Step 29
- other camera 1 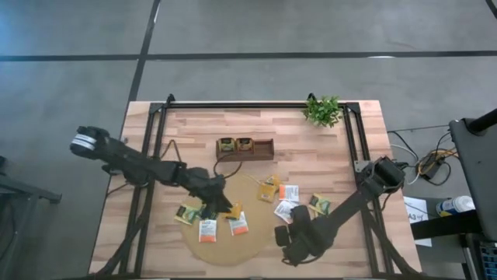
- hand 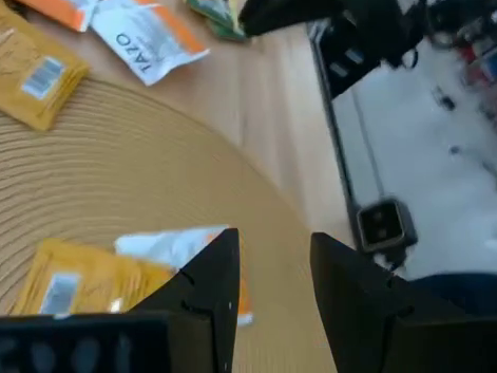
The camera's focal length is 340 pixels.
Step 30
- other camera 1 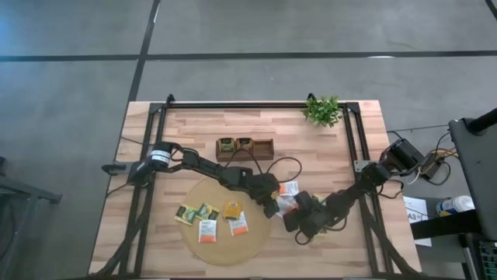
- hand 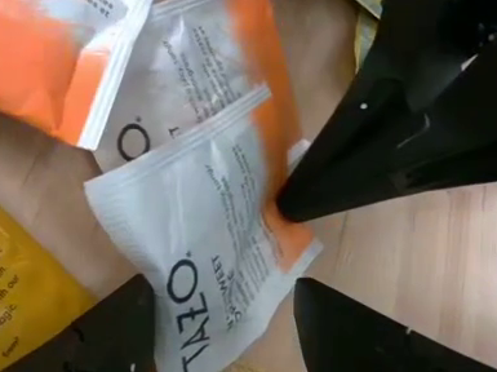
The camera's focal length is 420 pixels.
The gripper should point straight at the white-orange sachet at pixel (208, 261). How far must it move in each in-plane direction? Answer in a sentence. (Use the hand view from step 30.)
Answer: 0.6 centimeters left and 0.6 centimeters up should do it.
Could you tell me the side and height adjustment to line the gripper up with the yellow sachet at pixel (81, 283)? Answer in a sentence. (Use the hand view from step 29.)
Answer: Shift 9.4 centimeters left and 4.9 centimeters down.
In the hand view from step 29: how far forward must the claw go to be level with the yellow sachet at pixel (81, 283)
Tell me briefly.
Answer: 4.7 centimeters or so.
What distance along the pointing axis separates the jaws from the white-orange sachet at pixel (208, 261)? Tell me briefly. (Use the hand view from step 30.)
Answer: Roughly 0.7 centimeters.
